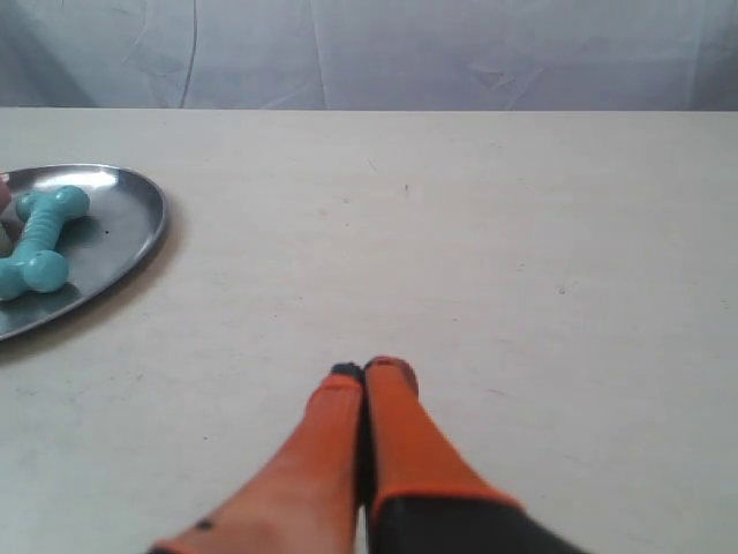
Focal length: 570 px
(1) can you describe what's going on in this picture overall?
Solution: a gripper with orange fingers is pointing out over a mostly bare, pale tabletop. on the left, partly cut off, there's a round silver metal plate with a teal bone-shaped object on it. a pale, wrinkled sheet hangs behind the table.
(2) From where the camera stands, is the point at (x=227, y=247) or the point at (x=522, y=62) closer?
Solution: The point at (x=227, y=247)
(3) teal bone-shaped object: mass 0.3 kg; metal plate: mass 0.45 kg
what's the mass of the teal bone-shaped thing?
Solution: 0.3 kg
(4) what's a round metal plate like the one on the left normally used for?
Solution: it's normally used for holding or serving food.
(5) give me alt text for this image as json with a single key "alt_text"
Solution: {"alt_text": "orange gripper fingers over a pale table, with a teal bone-shaped object on a silver plate at the left"}
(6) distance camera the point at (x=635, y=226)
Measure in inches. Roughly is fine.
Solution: 18 in
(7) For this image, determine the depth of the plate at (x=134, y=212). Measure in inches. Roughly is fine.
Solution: 20 in
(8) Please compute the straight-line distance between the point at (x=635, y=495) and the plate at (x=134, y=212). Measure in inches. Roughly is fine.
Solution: 18 in
